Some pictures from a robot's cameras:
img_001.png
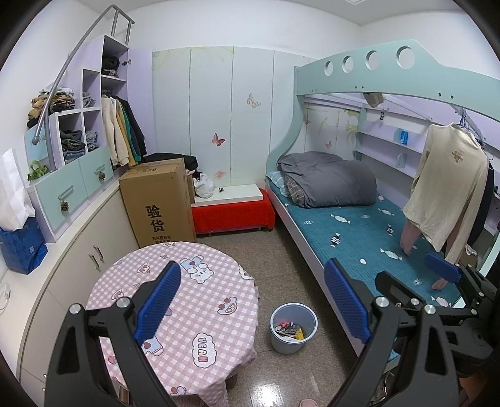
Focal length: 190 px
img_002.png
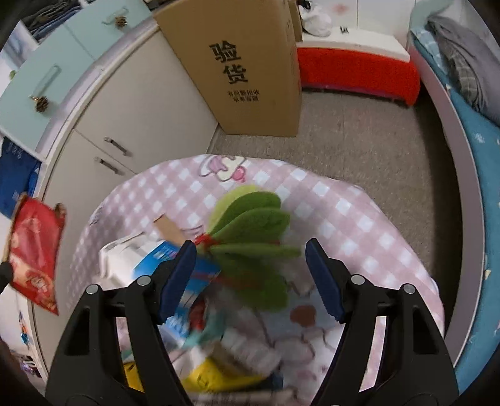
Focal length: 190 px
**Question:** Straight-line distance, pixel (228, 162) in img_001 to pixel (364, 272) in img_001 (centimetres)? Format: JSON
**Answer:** {"estimate_cm": 156}

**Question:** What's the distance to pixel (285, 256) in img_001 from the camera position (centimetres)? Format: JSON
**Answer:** {"estimate_cm": 165}

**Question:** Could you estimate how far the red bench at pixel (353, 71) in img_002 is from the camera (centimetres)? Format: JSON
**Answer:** {"estimate_cm": 81}

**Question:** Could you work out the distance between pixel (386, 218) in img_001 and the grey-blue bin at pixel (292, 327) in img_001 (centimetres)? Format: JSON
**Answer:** {"estimate_cm": 119}

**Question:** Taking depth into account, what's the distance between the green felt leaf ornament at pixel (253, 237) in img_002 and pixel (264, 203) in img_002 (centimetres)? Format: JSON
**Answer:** {"estimate_cm": 3}

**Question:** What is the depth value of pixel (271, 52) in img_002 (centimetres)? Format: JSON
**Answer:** {"estimate_cm": 57}

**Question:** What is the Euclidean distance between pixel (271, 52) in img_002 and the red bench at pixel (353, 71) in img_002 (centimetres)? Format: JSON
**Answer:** {"estimate_cm": 58}

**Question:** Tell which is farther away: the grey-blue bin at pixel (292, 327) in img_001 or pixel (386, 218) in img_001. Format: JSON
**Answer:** {"estimate": "pixel (386, 218) in img_001"}

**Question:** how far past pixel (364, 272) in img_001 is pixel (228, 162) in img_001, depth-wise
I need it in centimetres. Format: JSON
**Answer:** {"estimate_cm": 101}

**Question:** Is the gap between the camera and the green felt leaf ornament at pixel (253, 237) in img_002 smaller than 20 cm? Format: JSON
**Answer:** {"estimate": true}

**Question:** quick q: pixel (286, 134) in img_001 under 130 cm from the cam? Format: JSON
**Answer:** {"estimate": false}

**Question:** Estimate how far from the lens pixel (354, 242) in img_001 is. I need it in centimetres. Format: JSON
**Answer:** {"estimate_cm": 113}

